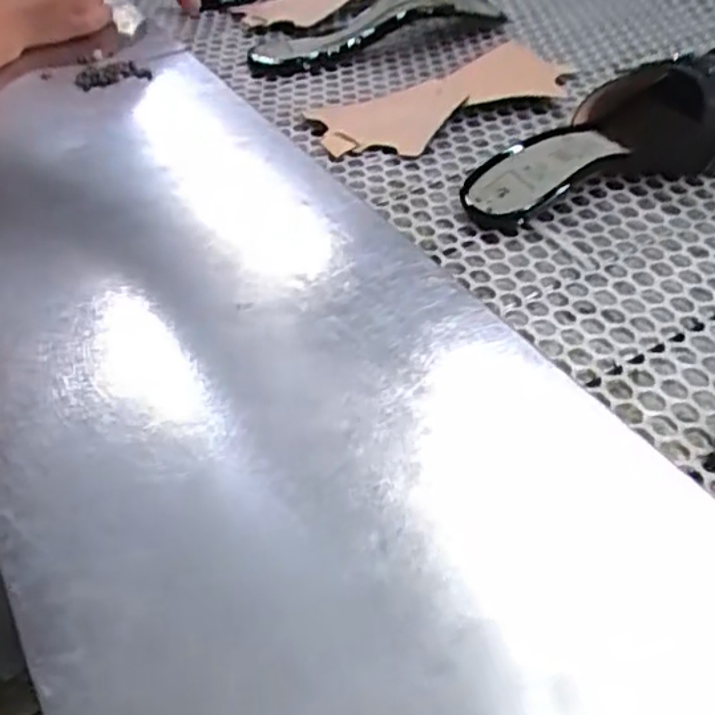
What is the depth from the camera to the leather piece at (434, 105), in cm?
57.3
